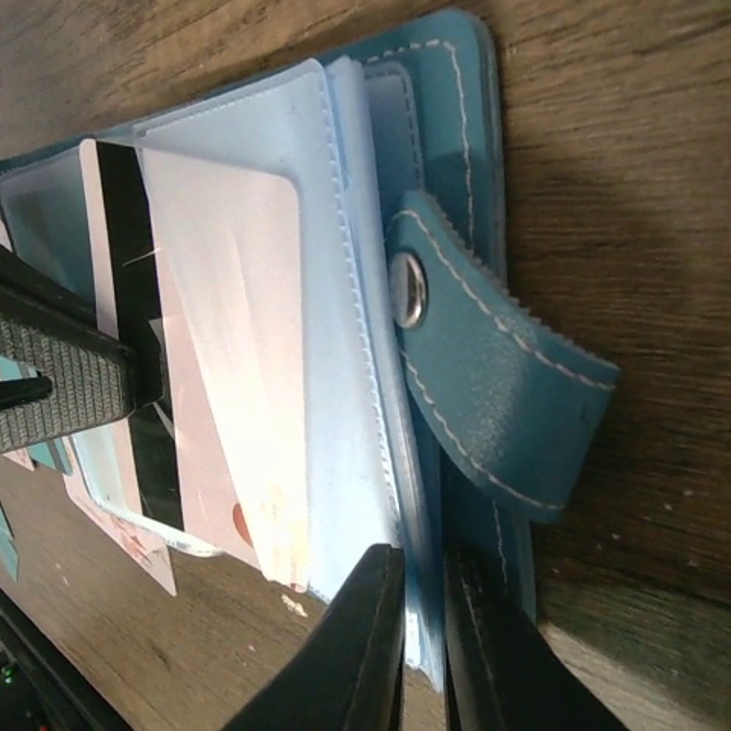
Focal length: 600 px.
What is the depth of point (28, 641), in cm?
44.0
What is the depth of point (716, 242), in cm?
6.1
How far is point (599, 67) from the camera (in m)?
0.063
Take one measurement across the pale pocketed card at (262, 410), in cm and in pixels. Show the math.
Real size ~ 8.2 cm
Edge pixels: (215, 164), (296, 589)
Size in pixels = sqrt((296 - 215)**2 + (589 - 164)**2) = 433 px
